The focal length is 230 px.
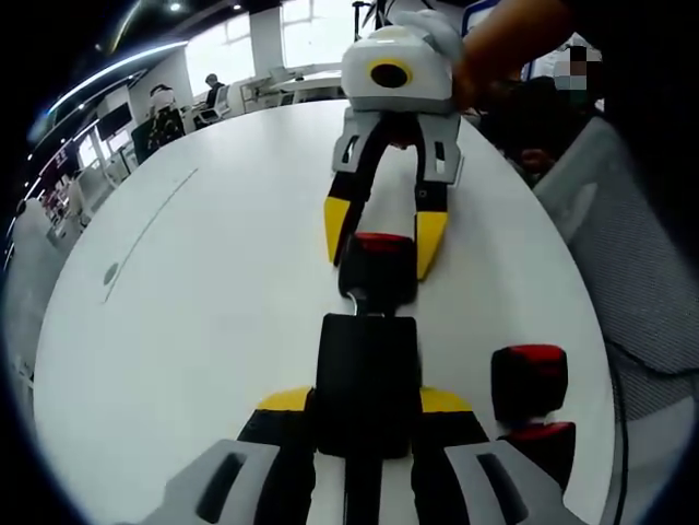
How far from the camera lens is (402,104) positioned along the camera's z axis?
134 millimetres

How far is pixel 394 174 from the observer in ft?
0.844

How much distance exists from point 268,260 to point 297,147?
24.2 centimetres

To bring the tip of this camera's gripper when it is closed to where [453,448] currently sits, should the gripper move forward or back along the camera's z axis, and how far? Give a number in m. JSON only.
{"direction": "back", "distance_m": 0.059}

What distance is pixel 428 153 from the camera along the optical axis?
14.5 centimetres

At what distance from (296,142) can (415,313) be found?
13.54 inches

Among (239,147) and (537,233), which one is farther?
(239,147)

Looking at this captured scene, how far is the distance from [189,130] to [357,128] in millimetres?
4478

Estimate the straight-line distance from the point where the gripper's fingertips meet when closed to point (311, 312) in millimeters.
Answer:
65

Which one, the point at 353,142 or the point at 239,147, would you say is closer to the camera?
the point at 353,142

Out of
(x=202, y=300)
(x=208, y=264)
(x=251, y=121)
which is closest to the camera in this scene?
(x=202, y=300)

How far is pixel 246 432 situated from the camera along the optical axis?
6.4 cm

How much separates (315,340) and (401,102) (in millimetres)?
179

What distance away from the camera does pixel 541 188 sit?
24.7 centimetres

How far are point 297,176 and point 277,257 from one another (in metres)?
0.133

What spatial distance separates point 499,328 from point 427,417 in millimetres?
101

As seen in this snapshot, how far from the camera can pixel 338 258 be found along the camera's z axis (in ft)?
0.571

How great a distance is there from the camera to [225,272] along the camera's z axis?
0.176m

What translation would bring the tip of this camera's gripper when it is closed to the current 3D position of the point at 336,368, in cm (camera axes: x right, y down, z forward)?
(-1.4, -1.6, -1.1)

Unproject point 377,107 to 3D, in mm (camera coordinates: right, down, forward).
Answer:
(14, -134, 145)

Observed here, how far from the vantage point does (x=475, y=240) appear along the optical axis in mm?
194

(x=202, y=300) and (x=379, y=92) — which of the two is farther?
(x=202, y=300)

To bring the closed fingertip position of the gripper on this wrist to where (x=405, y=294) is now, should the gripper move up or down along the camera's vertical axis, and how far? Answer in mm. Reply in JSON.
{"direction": "up", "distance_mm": 48}

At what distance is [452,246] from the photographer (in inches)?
7.44

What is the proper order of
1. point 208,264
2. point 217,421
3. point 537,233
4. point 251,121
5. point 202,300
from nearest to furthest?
point 217,421
point 202,300
point 208,264
point 537,233
point 251,121

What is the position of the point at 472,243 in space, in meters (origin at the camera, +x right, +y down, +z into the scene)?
(0.103, -0.032, 0.192)

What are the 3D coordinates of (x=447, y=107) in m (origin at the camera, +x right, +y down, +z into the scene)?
(0.064, -0.125, 0.126)
